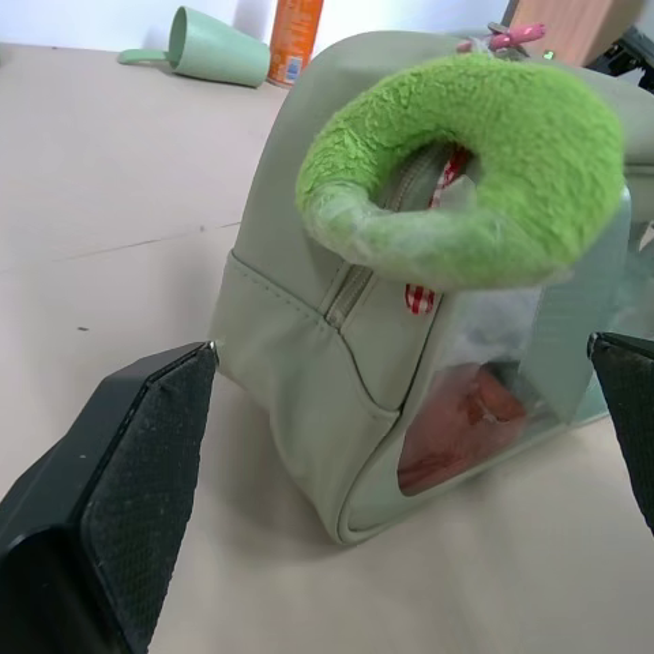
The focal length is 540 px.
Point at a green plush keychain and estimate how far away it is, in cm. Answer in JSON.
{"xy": [545, 139], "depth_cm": 10.0}
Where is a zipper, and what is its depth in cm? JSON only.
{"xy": [337, 309], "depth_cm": 15.1}
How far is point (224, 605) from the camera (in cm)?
16.5
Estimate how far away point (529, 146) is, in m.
0.102
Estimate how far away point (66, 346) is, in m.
0.233
